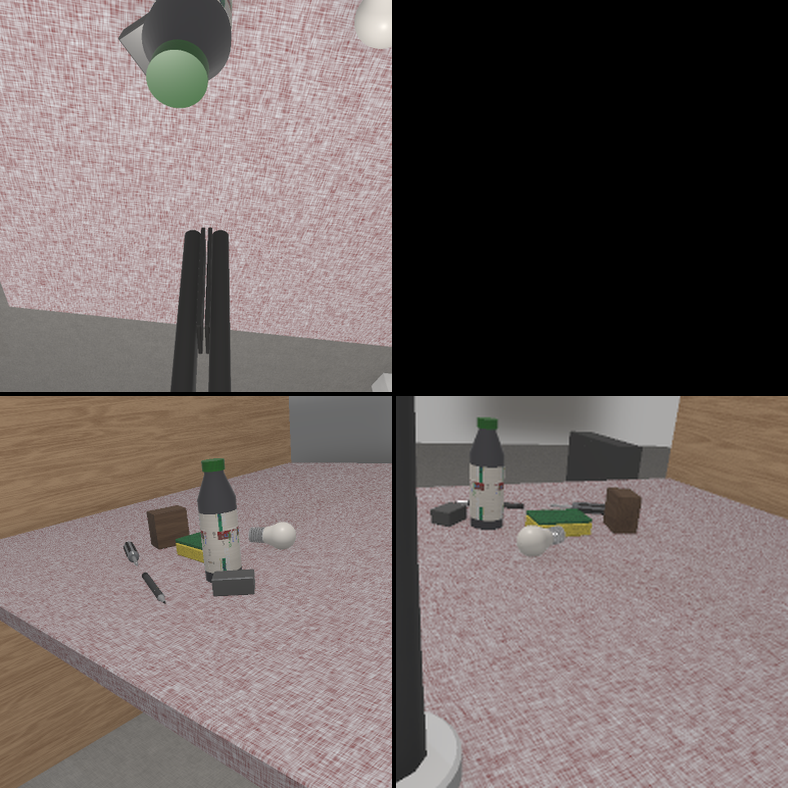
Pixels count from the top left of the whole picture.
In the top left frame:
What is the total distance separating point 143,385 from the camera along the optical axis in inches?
90.01

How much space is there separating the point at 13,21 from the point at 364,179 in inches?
14.51

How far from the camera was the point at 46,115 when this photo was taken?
1.317 ft

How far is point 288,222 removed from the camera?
474 mm

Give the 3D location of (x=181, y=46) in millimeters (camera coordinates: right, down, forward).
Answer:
(-7, -70, 186)

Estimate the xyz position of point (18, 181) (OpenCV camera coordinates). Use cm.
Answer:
(-20.1, -1.6, 46.3)

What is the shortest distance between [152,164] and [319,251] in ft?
0.798

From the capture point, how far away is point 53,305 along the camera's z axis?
2.066 ft

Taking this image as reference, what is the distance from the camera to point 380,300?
1.850 feet

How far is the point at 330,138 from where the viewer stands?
0.392 metres

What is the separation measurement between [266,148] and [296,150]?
31 millimetres

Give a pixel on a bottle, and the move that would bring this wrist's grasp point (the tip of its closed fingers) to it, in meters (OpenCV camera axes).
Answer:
(185,48), offset (-0.009, -0.088, 0.034)

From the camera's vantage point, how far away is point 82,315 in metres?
1.829

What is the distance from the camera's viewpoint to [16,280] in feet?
1.940

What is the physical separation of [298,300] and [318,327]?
0.267ft
